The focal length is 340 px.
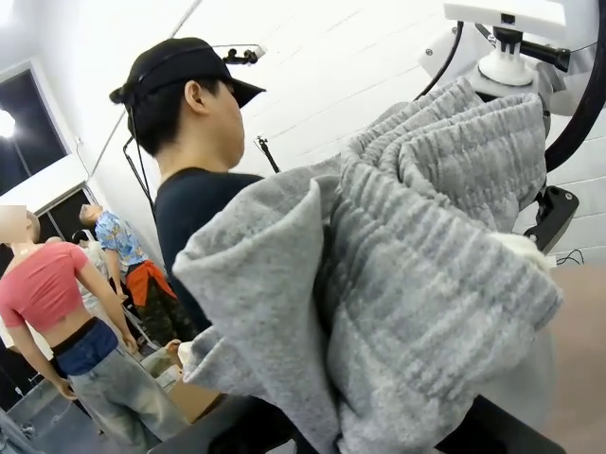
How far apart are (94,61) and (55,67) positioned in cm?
153.6

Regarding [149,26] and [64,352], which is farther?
[149,26]

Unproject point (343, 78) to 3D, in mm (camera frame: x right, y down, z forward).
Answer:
(229, -845, 1761)

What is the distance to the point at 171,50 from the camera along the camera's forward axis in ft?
1.497

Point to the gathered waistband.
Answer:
(426, 246)

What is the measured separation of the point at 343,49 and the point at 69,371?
6.999 feet

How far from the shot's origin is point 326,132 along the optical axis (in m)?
2.010

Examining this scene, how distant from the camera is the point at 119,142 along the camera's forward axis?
3736mm

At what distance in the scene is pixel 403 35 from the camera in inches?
56.74

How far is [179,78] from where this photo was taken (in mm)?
458

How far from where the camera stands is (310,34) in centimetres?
171.4

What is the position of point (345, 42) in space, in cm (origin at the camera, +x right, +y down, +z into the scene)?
(23.2, -101.3, 163.0)

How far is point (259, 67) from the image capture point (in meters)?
2.026

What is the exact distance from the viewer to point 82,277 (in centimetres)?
138.0

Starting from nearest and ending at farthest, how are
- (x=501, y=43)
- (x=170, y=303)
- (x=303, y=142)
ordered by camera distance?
(x=501, y=43) < (x=303, y=142) < (x=170, y=303)

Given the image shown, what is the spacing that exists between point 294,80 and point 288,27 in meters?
0.335

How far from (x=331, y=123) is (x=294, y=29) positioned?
61.1 cm

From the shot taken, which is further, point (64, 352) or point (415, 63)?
point (415, 63)
